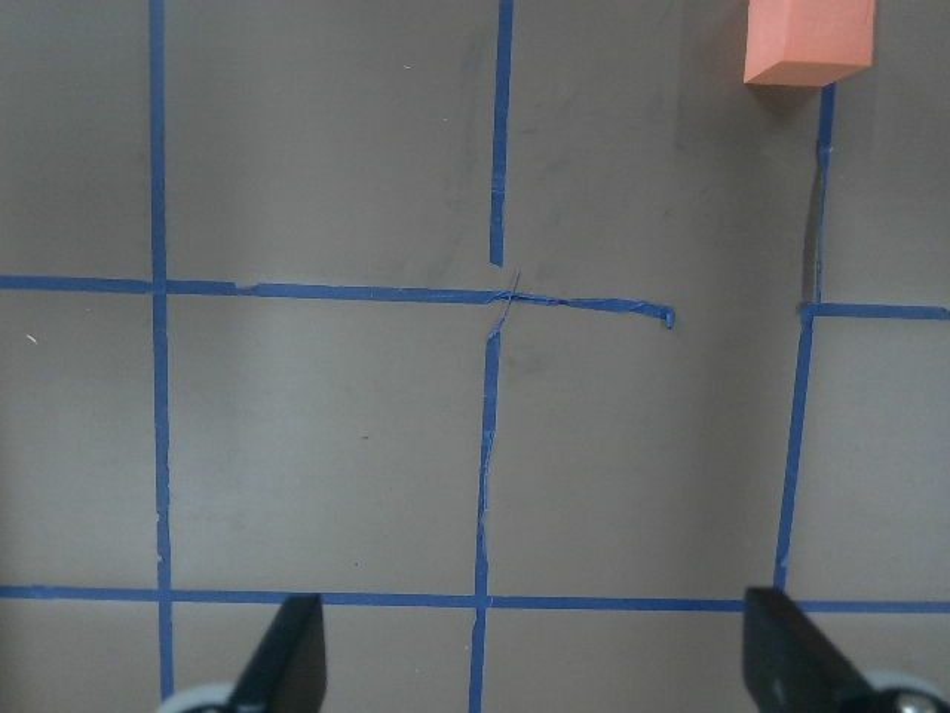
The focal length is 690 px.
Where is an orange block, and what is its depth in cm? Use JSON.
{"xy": [806, 43], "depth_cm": 43.8}
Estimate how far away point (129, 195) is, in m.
0.492
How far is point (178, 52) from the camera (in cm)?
47.9
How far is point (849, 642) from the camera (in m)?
0.561
